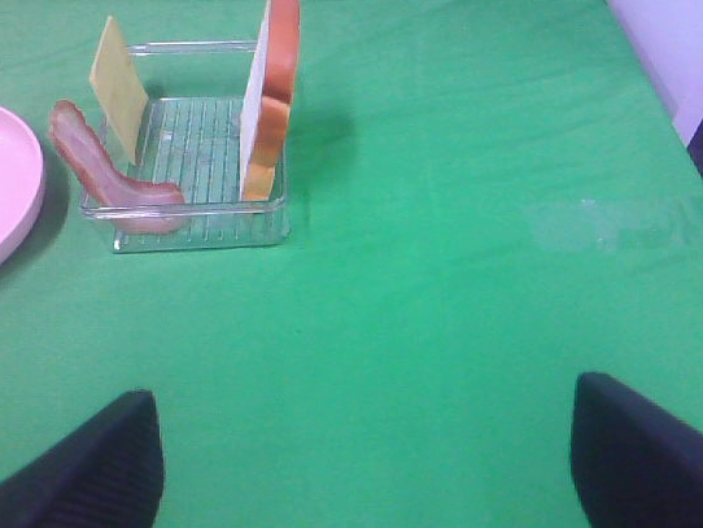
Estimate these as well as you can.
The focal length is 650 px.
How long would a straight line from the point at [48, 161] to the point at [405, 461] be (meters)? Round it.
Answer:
0.36 m
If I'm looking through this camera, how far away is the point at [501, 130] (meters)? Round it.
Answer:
The depth is 0.54 m.
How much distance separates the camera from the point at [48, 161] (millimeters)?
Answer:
508 mm from the camera.
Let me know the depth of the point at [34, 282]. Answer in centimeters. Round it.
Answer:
The point at [34, 282] sits about 44 cm away.
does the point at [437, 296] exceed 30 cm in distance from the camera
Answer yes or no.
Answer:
yes
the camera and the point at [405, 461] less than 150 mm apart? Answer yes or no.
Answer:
no
